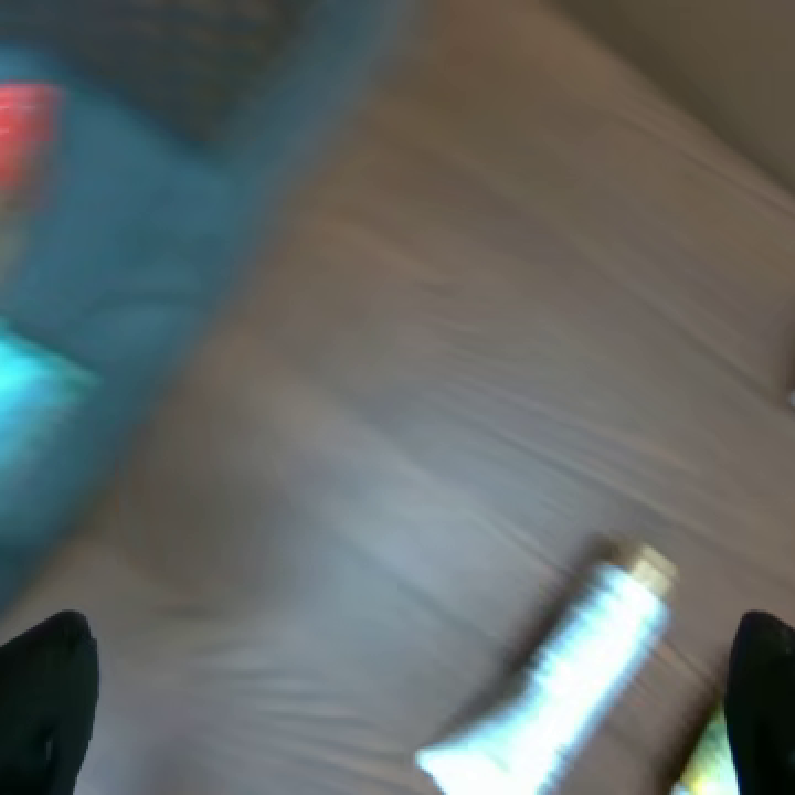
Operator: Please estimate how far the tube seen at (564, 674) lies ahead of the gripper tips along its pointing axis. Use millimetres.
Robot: 290 mm
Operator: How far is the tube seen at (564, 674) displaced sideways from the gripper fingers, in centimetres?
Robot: Right 11.3 cm
